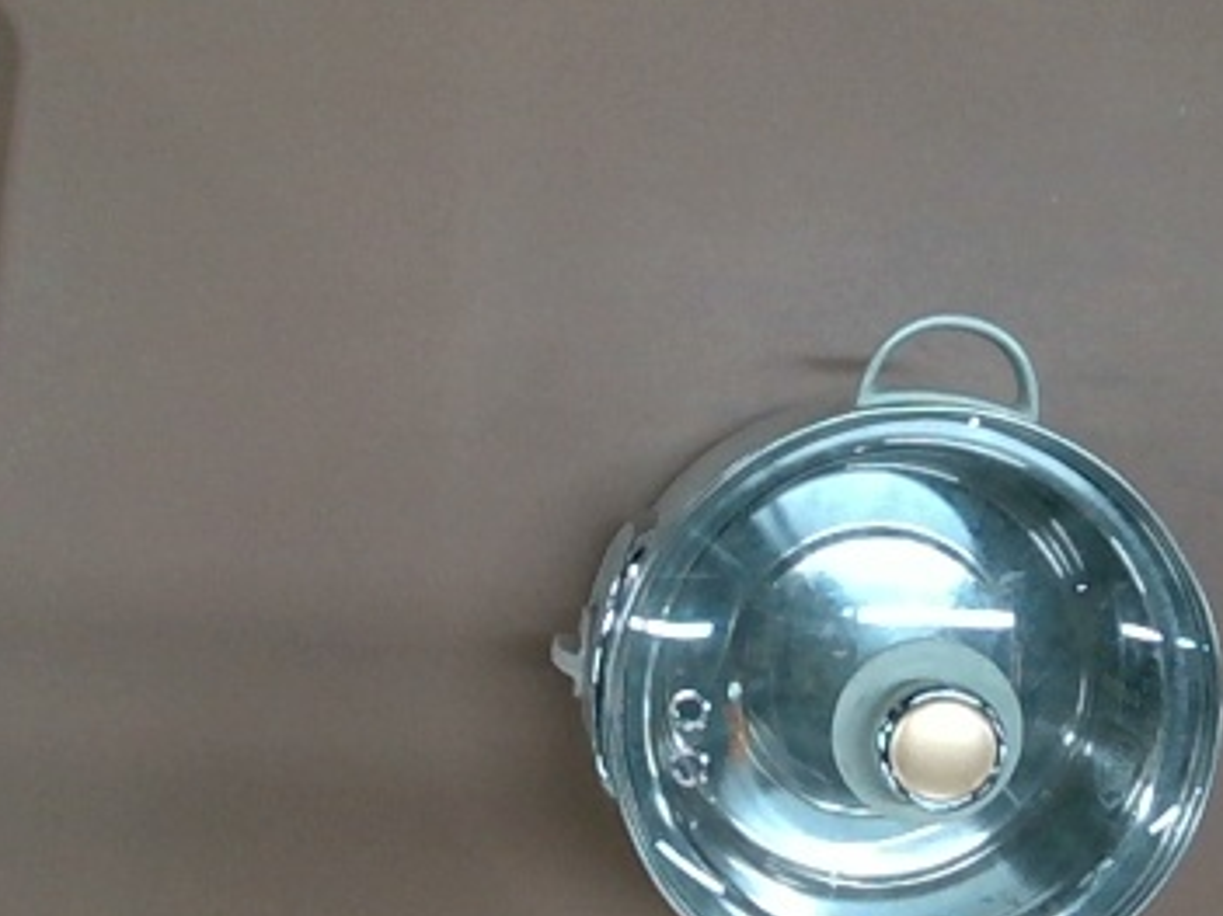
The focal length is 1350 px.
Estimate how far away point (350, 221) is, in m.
0.623
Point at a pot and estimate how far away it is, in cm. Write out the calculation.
Location: (893, 666)
Endpoints: (648, 873), (1164, 529)
Span in pixels = sqrt((1164 - 648)^2 + (873 - 529)^2) = 620 px
Real span: about 24.9 cm
Depth = focal length * real span / span in pixels = 1350 * 24.9 / 620 = 54.2 cm
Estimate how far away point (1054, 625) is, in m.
0.604
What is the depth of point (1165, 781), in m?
0.560
